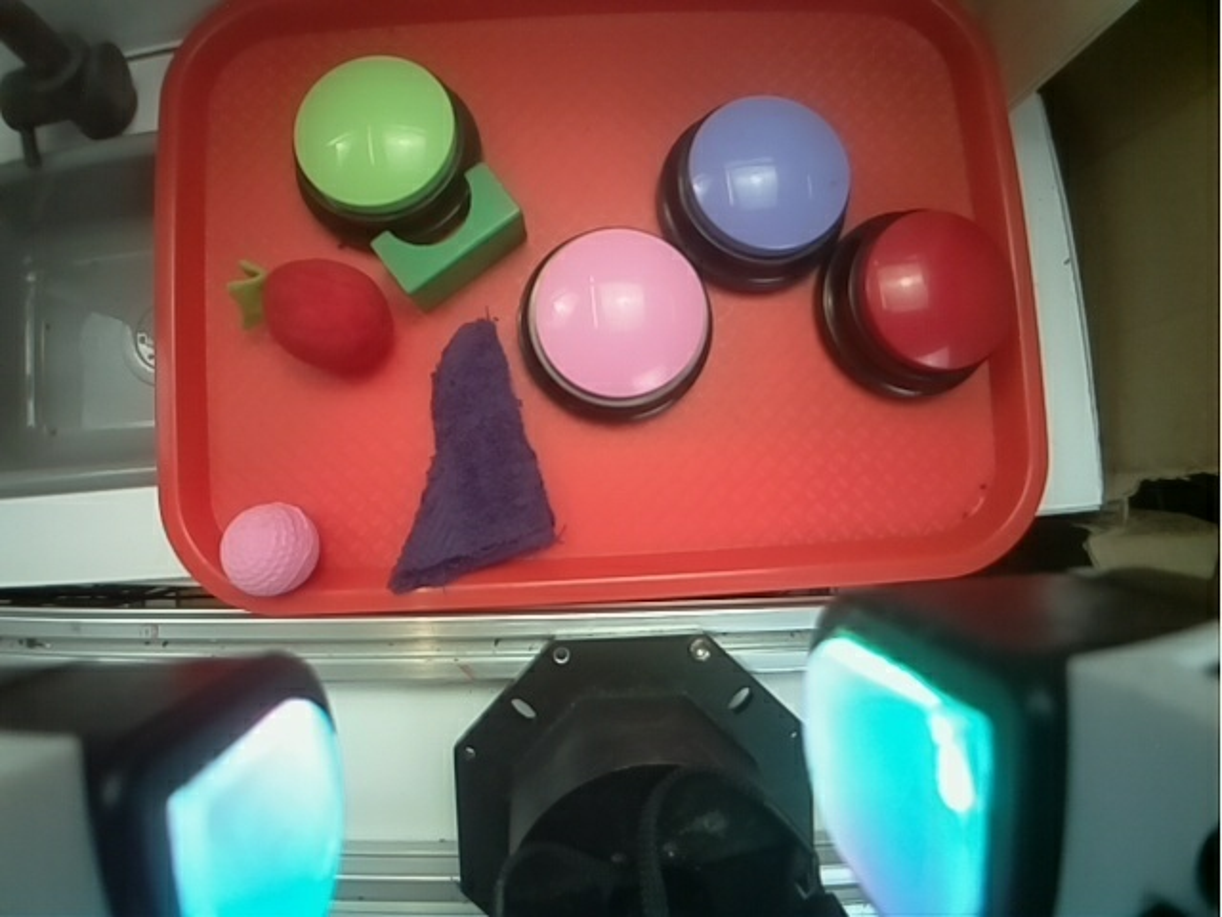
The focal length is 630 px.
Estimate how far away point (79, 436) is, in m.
0.302
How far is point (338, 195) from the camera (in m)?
0.259
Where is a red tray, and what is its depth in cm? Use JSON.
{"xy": [783, 478], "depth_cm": 29.3}
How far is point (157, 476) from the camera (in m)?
0.272
